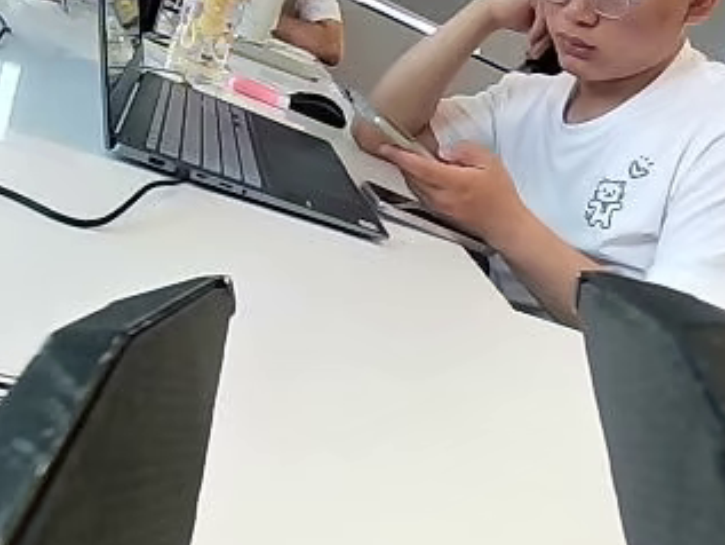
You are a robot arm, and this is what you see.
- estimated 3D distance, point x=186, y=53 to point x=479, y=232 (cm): 44
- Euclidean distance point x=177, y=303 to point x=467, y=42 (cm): 85
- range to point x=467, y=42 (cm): 87
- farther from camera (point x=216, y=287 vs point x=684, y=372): point x=216, y=287
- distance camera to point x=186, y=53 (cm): 89
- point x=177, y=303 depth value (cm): 9
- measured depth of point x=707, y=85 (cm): 77
